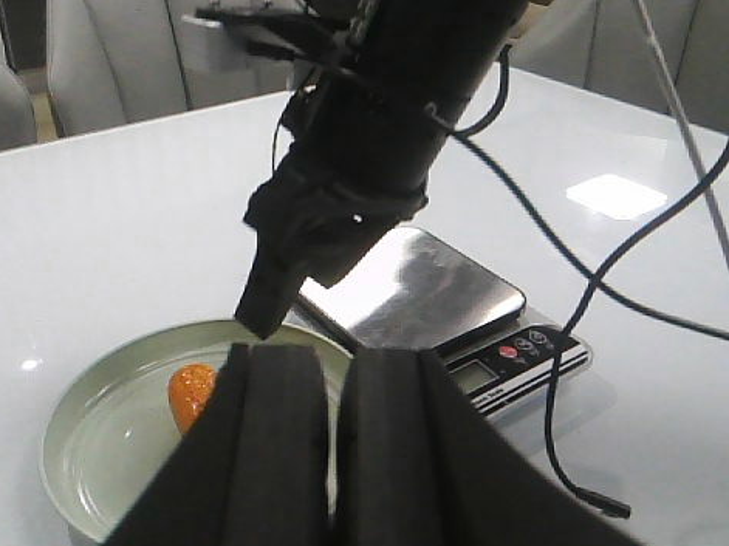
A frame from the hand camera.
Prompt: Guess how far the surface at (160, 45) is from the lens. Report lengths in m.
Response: 1.208 metres

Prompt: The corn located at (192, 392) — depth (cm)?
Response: 44.5 centimetres

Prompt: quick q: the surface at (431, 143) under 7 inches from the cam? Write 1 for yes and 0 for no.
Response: 0

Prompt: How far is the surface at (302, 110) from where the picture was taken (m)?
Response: 0.336 metres

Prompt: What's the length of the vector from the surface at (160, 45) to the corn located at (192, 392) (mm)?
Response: 911 millimetres

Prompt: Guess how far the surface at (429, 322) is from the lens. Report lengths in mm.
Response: 521 millimetres

